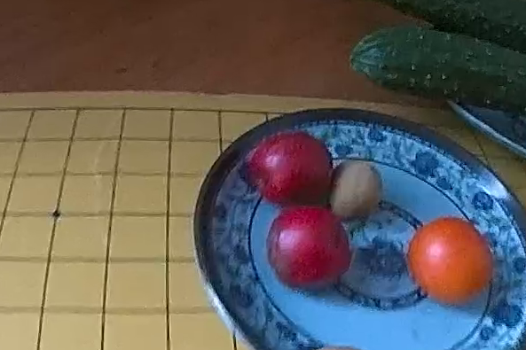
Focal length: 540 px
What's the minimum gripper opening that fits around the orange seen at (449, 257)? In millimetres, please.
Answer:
I'd put it at 30 mm.
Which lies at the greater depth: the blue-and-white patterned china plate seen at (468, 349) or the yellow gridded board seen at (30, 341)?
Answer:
the blue-and-white patterned china plate
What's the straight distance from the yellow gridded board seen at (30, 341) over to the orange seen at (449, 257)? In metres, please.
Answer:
About 0.155 m, straight-line.
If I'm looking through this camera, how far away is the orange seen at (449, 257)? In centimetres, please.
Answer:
Close to 19.7 cm.
